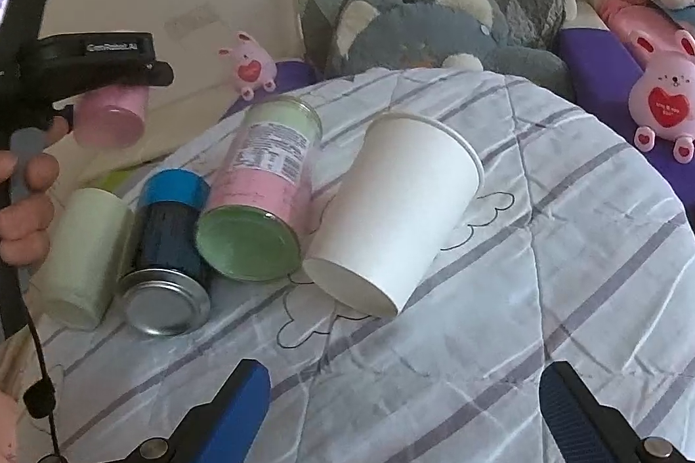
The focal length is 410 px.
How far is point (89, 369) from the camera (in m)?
0.231
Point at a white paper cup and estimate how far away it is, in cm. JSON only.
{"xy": [411, 182], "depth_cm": 18.8}
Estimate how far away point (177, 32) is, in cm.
114.9
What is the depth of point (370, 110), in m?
0.358
